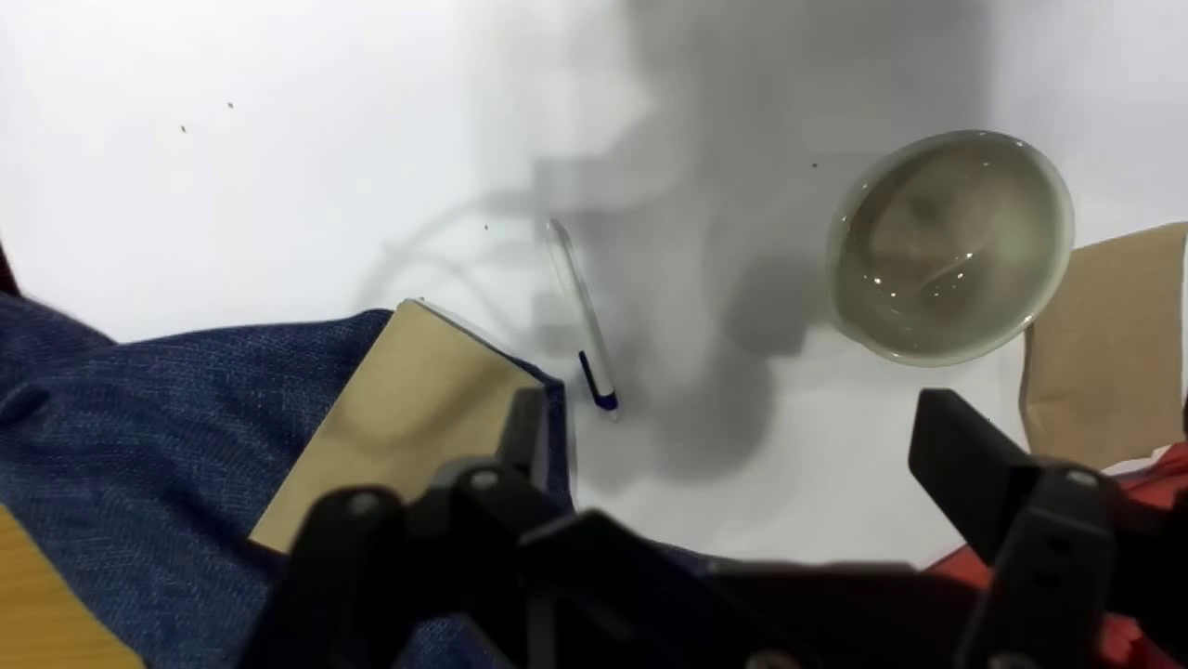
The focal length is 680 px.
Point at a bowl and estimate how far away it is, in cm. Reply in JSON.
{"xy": [950, 229], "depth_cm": 40.9}
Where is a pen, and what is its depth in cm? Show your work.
Location: (591, 356)
Edges: (555, 221), (610, 417)
Apparent span = sqrt((610 - 555)^2 + (417 - 221)^2) = 204 px
True span: about 13.7 cm
Distance from the camera = focal length * true span / apparent span = 680 * 13.7 / 204 = 45.7 cm
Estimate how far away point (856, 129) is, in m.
0.401
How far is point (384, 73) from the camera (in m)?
0.379
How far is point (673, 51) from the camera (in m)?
0.382
